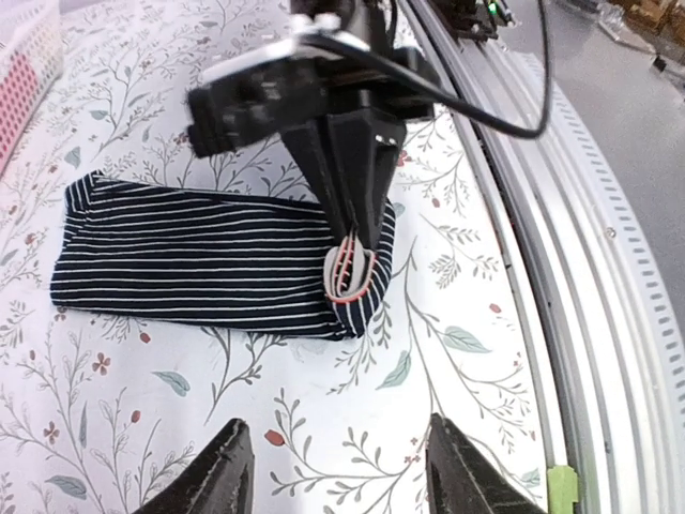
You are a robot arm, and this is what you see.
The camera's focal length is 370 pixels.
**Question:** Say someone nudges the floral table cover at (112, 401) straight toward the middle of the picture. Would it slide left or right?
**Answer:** Right

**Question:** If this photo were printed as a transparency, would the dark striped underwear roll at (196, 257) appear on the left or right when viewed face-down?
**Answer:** Right

